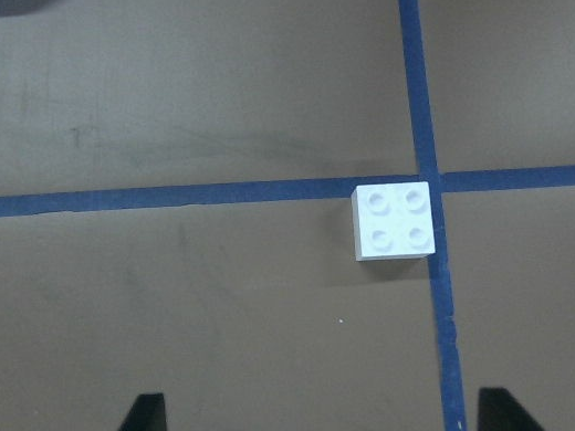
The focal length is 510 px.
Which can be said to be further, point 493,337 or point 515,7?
point 515,7

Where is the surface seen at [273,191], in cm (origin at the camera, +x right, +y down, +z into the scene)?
(-0.7, -1.1, 24.6)

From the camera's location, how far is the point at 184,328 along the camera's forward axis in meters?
0.23

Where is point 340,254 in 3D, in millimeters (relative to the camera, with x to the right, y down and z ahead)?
(25, 18, 241)

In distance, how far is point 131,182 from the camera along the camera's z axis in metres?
0.25

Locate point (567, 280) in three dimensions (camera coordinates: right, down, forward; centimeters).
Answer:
(13.1, 3.0, 23.9)

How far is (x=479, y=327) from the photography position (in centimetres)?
23.5

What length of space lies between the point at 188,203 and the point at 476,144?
5.64 inches

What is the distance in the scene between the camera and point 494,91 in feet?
0.84

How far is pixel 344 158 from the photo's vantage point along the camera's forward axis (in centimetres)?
25.0

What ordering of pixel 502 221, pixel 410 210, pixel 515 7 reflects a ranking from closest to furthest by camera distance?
pixel 410 210
pixel 502 221
pixel 515 7

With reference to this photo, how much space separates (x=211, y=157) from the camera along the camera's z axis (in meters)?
0.25

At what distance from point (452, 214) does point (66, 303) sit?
0.19m

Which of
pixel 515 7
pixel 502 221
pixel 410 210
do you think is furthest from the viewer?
pixel 515 7

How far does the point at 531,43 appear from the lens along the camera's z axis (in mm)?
261

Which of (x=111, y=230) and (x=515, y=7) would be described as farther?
(x=515, y=7)

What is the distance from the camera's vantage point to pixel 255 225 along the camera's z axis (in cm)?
24.3

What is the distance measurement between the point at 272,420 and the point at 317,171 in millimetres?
116

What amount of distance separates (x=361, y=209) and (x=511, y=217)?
0.08m

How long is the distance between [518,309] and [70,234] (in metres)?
0.21

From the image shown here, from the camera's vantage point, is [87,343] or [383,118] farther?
[383,118]

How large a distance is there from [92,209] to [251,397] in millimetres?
115

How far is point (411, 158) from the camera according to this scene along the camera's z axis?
25.0 cm
